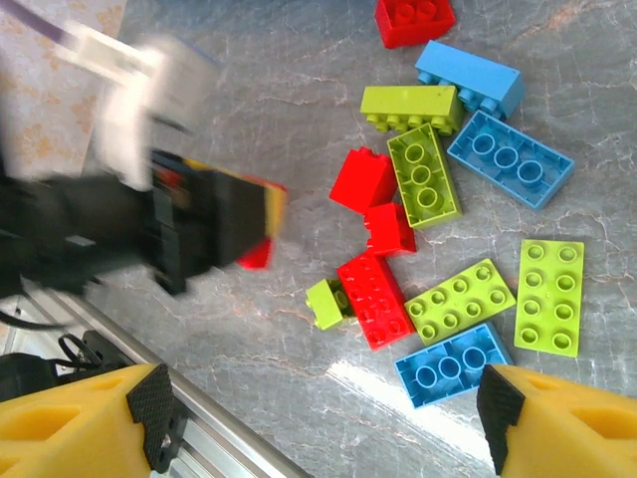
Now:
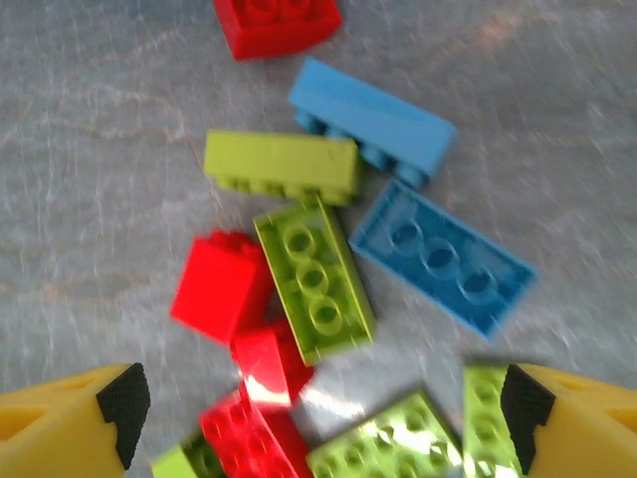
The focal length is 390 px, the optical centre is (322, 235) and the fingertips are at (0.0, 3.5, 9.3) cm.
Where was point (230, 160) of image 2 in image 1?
[377, 103]
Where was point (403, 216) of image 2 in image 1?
[483, 133]
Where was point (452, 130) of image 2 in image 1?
[519, 75]
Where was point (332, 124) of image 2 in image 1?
[443, 79]
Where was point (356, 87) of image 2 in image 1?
[458, 53]
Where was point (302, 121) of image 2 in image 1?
[422, 79]
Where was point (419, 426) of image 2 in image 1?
[486, 277]
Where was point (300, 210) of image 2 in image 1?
[417, 133]
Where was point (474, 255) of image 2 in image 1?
[531, 156]
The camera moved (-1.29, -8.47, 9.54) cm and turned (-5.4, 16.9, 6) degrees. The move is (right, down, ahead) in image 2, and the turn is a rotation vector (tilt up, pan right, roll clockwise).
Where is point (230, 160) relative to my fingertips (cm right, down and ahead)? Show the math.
Same point in image 1: (377, 103)
Lens distortion: small
Corrected for the turn = (377, 103) rotated by (5.4, -16.9, -6) degrees = (244, 60)
Shift in y = 60 − 160 = -100 px
Pixels from centre = 60 − 235 = -175 px
Depth = (focal length × move down − pixels from centre × move ahead) / shift = (390 × (-8.47) − (-175) × 9.54) / (-100) = (-3303.3 − (-1669.5)) / (-100) = -1633.8 / (-100) = 16.3 cm
Right of the camera = (x − centre x) × depth / focal length = (230 − 322) × 16.3 / 390 = -3.8 cm
Down from the camera = (y − centre y) × depth / focal length = (160 − 235) × 16.3 / 390 = -3.1 cm
Offset = (right, down, depth) − fingertips = (-3.8, -3.1, 16.3) − (0.0, 3.5, 9.3) = (-3.8, -6.6, 7.0) cm
Is that point where the fingertips would close? no
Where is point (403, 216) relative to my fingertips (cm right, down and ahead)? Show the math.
Same point in image 1: (483, 133)
Lens distortion: small
Corrected for the turn = (483, 133) rotated by (5.4, -16.9, -6) degrees = (350, 91)
Shift in y = 91 − 216 = -125 px
Pixels from centre = 91 − 235 = -144 px
Depth = (focal length × move down − pixels from centre × move ahead) / shift = (390 × (-8.47) − (-144) × 9.54) / (-125) = (-3303.3 − (-1373.76)) / (-125) = -1929.54 / (-125) = 15.4 cm
Right of the camera = (x − centre x) × depth / focal length = (403 − 322) × 15.4 / 390 = 3.2 cm
Down from the camera = (y − centre y) × depth / focal length = (216 − 235) × 15.4 / 390 = -0.8 cm
Offset = (right, down, depth) − fingertips = (3.2, -0.8, 15.4) − (0.0, 3.5, 9.3) = (3.2, -4.3, 6.1) cm
Is that point where the fingertips would close? no
